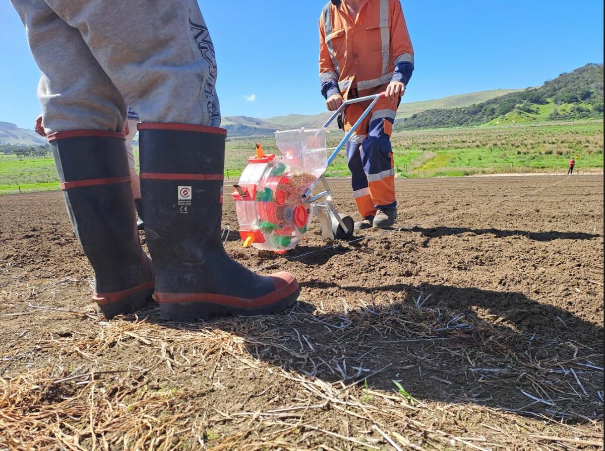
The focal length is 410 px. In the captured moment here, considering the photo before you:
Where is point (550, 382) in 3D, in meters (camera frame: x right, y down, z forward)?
(0.81, 0.51, 1.35)

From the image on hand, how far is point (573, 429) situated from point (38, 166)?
52.9 meters

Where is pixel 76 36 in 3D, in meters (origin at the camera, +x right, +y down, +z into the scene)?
(-0.92, -0.77, 1.68)

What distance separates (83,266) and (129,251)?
52.4 inches

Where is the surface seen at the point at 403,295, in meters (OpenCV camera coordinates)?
(0.51, 0.35, 2.08)

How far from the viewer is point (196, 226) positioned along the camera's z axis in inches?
64.5

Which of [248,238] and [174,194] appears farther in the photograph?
[248,238]

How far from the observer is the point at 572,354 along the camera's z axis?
1543 mm

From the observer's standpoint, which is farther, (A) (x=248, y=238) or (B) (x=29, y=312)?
(A) (x=248, y=238)

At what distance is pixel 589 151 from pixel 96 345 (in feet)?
101

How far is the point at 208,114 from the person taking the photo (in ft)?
5.32

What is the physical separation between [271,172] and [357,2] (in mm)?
2057

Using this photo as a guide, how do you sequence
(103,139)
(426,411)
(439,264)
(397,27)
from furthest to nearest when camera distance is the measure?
(397,27)
(439,264)
(103,139)
(426,411)

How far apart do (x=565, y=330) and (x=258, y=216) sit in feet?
5.61

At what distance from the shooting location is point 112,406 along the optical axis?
1.20 metres

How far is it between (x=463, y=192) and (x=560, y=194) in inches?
65.3

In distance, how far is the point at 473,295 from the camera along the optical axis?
6.72ft

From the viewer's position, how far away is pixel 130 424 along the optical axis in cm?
112

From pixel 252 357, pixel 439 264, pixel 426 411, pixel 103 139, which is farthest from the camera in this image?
pixel 439 264

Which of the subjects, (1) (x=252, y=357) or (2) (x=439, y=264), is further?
(2) (x=439, y=264)

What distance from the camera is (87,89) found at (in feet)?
5.55

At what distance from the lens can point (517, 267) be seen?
2.45m

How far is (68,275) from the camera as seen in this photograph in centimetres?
272
